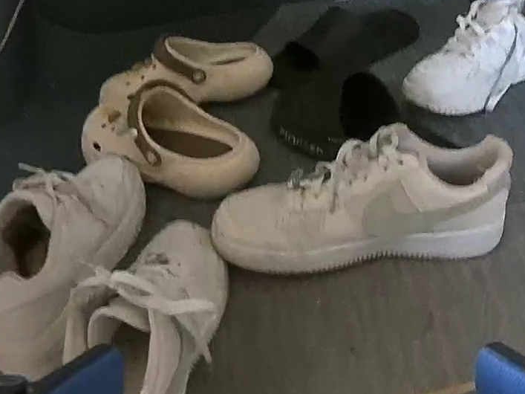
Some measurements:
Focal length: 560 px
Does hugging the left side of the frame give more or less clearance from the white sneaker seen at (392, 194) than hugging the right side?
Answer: more
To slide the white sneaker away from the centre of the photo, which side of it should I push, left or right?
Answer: left
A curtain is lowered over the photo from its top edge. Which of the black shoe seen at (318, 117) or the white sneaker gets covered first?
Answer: the black shoe
